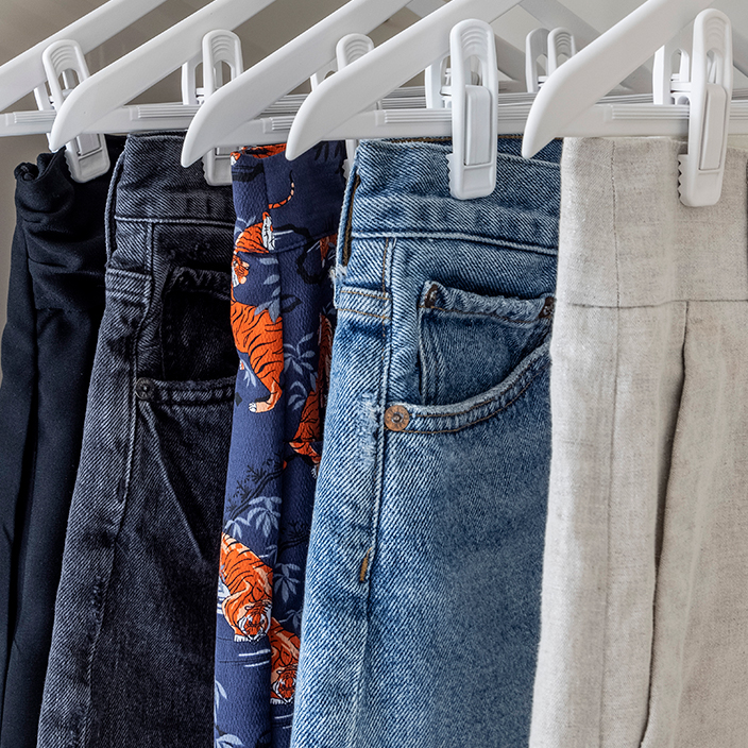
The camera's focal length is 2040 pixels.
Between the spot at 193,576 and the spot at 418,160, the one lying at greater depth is the spot at 193,576.
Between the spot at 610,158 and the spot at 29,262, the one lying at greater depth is the spot at 29,262.
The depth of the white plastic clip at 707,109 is 74.1 centimeters.
